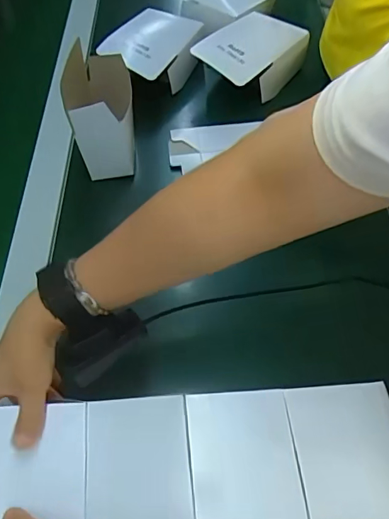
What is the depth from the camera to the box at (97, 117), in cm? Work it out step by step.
Edge pixels: (95, 55), (100, 180)
True size across the view ~ 16.0 cm
Apparent size = sqrt((100 - 95)**2 + (180 - 55)**2) = 125 px
Focal length ~ 460 px
Depth = focal length * true size / apparent size = 460 * 16.0 / 125 = 58.9 cm
